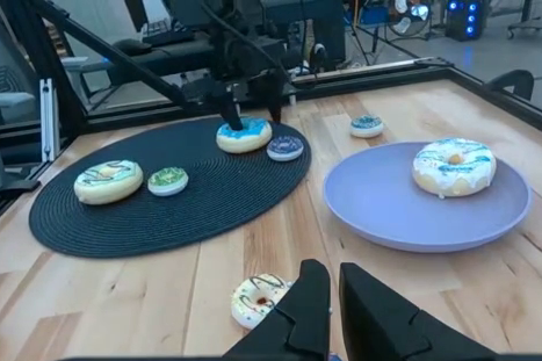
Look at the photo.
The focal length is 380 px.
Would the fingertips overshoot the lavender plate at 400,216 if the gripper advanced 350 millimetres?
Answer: Yes.
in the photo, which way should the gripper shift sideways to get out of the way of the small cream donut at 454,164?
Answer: left
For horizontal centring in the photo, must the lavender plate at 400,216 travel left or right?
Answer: left
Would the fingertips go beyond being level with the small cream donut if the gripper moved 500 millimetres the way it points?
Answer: Yes.
